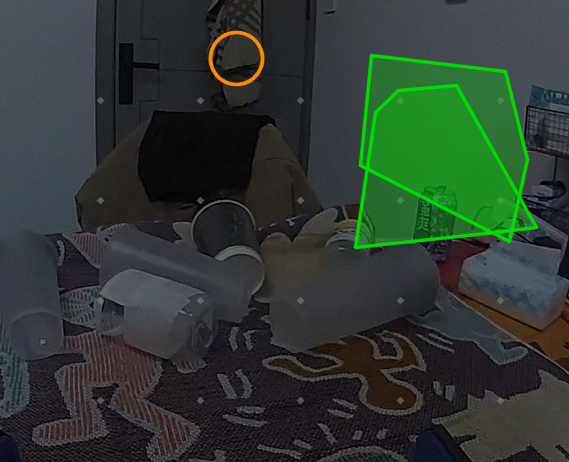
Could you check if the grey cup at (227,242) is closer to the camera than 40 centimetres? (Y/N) N
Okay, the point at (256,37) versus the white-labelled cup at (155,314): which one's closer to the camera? white-labelled cup at (155,314)
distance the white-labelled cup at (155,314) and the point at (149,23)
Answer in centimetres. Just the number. 163.2
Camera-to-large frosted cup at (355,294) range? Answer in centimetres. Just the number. 49.7
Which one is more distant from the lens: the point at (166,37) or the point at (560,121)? point at (166,37)
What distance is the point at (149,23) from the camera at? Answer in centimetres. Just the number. 173.5
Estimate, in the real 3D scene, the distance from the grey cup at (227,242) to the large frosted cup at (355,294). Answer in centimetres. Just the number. 17.1
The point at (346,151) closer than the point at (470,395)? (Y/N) N
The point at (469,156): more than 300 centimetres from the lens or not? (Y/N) N
